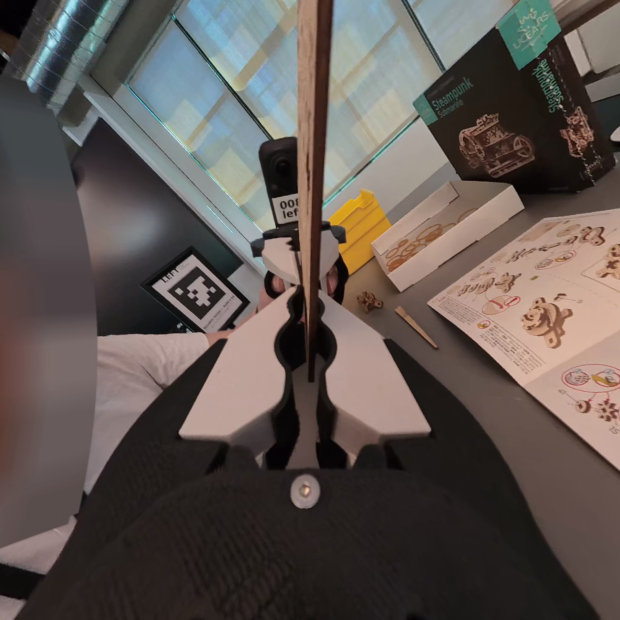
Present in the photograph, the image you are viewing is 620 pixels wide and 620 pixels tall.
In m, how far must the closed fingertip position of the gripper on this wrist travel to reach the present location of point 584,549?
0.17

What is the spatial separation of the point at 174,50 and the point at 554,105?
3366 mm

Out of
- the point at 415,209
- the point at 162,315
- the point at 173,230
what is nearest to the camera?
the point at 415,209

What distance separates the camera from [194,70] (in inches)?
94.97

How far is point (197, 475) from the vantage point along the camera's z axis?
0.06 m

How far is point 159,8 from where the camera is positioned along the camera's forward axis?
86.39 inches

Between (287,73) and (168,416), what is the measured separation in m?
3.24

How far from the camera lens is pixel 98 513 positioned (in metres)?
0.05

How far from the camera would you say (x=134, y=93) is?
2.45 metres

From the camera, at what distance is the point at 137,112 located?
2.48m

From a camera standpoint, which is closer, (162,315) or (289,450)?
(289,450)

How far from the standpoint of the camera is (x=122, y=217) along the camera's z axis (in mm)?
1445

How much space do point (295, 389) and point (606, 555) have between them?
0.992ft

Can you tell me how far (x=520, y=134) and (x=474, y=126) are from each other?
62 mm

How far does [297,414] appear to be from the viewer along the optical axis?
320 mm

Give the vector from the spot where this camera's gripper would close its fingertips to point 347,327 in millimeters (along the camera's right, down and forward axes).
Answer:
(16, 20, -52)

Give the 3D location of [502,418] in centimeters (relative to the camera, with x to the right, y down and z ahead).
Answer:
(12.2, 6.8, 16.5)

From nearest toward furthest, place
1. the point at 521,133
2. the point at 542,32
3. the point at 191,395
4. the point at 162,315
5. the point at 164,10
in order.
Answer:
the point at 191,395, the point at 542,32, the point at 521,133, the point at 162,315, the point at 164,10

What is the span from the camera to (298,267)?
0.17m

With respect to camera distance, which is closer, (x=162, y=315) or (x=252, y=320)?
(x=252, y=320)

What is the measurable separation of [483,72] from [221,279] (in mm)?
947

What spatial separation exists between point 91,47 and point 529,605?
3101mm

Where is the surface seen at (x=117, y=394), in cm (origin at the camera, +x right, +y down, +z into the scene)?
(-26.1, 11.5, 35.3)

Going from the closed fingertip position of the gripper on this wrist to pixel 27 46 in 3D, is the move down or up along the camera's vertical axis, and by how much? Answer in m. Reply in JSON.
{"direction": "up", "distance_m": 1.746}

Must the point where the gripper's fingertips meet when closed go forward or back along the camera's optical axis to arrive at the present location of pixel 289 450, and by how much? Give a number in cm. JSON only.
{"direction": "forward", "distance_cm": 12.7}

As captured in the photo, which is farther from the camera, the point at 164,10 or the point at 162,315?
the point at 164,10

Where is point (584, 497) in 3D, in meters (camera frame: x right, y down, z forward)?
(0.125, 0.085, 0.118)
